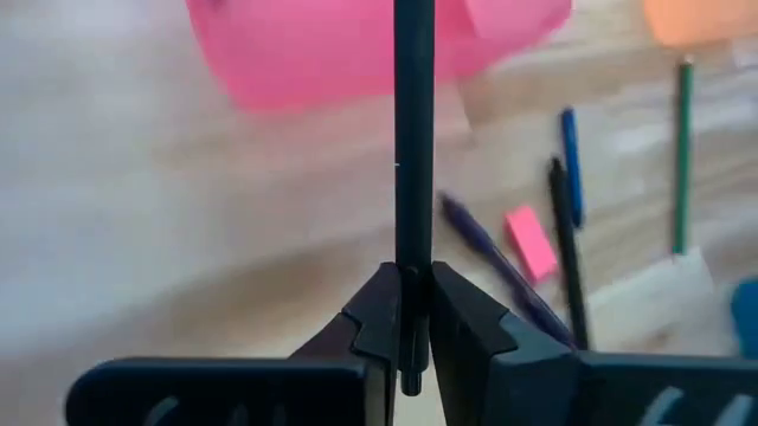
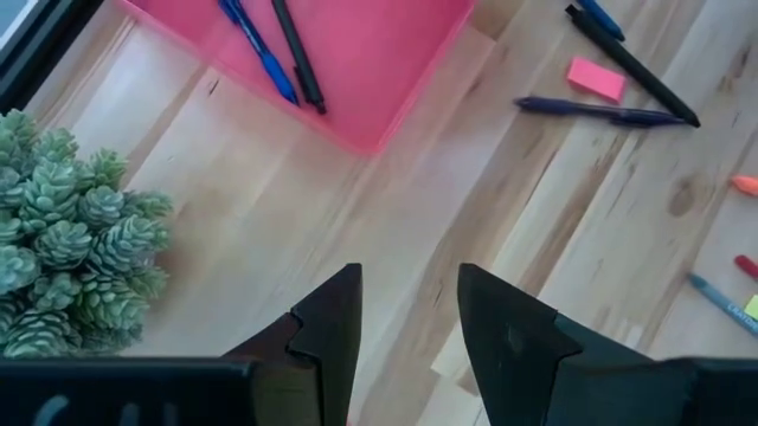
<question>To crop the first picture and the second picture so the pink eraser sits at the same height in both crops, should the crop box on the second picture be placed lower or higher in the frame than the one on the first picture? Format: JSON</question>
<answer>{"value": "higher"}</answer>
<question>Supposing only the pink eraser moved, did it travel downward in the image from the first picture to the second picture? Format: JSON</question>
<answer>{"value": "no"}</answer>
